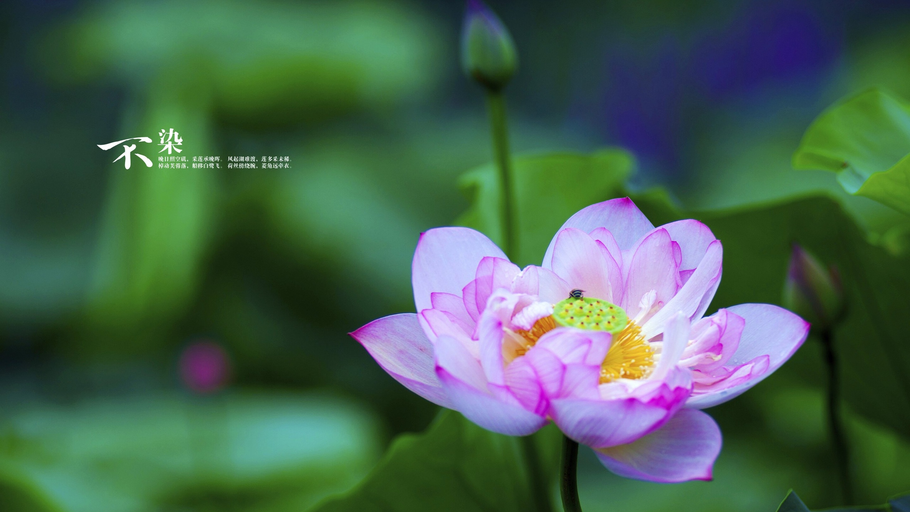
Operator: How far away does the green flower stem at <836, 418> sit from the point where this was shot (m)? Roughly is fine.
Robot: 0.46 m
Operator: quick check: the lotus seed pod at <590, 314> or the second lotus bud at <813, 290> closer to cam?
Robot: the lotus seed pod
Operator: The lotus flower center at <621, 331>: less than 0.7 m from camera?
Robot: yes
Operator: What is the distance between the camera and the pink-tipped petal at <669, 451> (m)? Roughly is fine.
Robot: 0.33 m
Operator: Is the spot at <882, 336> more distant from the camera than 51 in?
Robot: no
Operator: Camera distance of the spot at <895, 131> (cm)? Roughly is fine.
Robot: 53 cm
